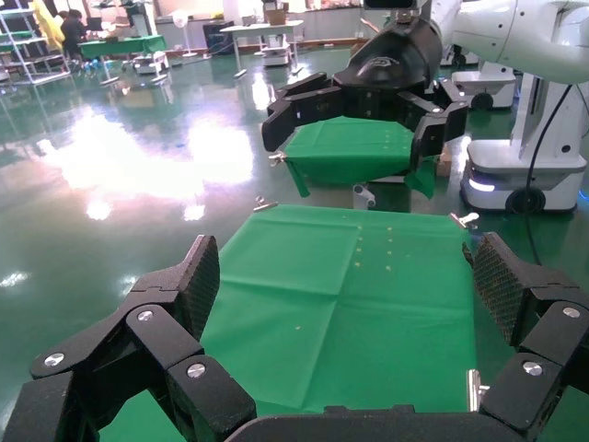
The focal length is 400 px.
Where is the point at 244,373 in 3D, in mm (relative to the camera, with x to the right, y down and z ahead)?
(-81, 250, 658)

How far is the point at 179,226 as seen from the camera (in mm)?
2233

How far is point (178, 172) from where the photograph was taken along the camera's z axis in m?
2.83

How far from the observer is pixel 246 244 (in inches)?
38.40

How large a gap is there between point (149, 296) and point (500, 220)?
222.6 centimetres

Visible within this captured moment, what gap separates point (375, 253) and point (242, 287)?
31.6cm

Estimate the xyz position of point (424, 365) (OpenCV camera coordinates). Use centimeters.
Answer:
(21.9, 24.3, 65.6)

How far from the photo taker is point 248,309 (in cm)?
78.6

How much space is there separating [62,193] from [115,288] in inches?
46.33

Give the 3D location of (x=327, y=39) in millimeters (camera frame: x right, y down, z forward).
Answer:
(516, -2831, 6233)

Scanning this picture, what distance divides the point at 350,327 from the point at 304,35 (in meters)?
6.34

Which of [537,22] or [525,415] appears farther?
[537,22]

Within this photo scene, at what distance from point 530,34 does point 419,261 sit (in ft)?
1.75

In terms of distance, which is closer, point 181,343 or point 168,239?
point 181,343

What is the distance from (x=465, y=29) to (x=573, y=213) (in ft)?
6.52

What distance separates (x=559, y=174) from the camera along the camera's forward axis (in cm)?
194.8

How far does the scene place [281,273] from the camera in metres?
0.88

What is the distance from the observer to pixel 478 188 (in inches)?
82.64

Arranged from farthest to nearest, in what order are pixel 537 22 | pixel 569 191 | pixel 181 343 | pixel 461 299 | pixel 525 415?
pixel 569 191 → pixel 461 299 → pixel 537 22 → pixel 181 343 → pixel 525 415

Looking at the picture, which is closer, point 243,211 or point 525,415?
point 525,415

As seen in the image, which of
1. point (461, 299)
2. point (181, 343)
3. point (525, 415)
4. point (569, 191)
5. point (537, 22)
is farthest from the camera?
point (569, 191)

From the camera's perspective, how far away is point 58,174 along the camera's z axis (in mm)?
2914

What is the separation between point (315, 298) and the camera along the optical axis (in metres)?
0.81
